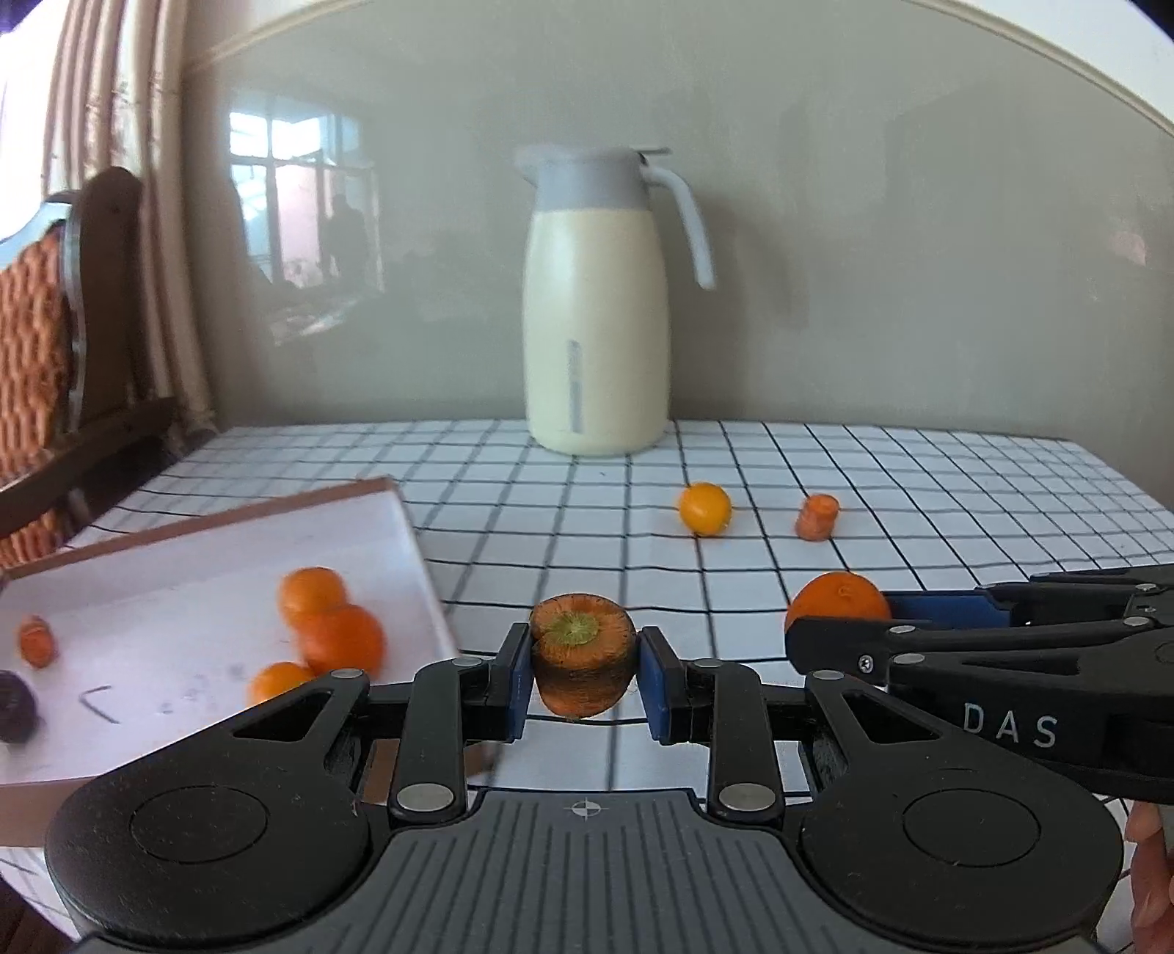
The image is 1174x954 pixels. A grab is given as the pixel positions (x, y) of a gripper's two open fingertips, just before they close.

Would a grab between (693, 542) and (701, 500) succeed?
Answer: Yes

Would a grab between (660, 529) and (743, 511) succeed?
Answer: Yes

